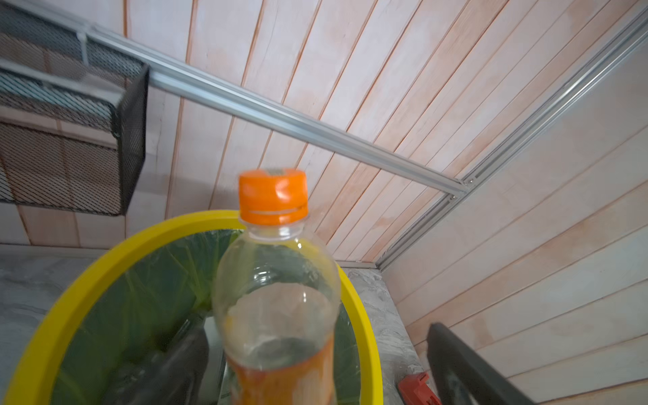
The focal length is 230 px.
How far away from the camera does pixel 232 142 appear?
0.409m

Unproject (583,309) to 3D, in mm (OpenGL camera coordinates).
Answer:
(535, -189, -455)

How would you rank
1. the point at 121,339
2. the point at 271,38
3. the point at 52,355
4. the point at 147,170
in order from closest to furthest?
the point at 52,355 → the point at 121,339 → the point at 271,38 → the point at 147,170

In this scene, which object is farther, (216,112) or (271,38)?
(216,112)

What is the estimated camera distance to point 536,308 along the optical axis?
1.683ft

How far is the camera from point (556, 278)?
0.491m

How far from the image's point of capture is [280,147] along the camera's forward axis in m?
0.444

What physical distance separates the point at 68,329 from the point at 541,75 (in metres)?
0.777

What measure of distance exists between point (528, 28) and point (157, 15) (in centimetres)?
57.6

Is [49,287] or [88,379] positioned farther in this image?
[49,287]

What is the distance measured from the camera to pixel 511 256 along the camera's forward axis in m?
0.558

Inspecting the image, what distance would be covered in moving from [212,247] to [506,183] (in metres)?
0.692

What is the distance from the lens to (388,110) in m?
0.446

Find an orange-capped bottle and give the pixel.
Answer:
[277,298]

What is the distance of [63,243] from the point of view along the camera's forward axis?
1.438ft

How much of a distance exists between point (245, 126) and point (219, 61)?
9.8cm

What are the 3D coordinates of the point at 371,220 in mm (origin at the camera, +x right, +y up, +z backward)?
(162, -35, -691)

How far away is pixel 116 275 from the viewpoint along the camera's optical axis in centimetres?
18.6
